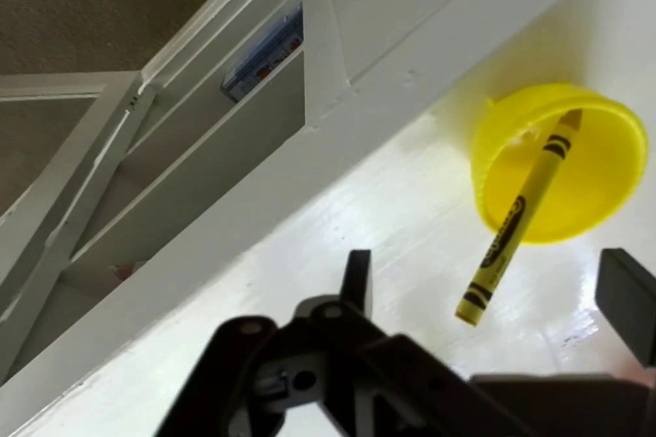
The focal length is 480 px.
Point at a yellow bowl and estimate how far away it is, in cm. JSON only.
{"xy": [598, 176], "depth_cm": 17.3}
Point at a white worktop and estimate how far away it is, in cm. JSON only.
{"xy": [396, 216], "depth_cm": 20.3}
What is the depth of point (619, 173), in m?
0.165
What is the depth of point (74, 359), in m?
0.257
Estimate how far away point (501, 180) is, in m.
0.175
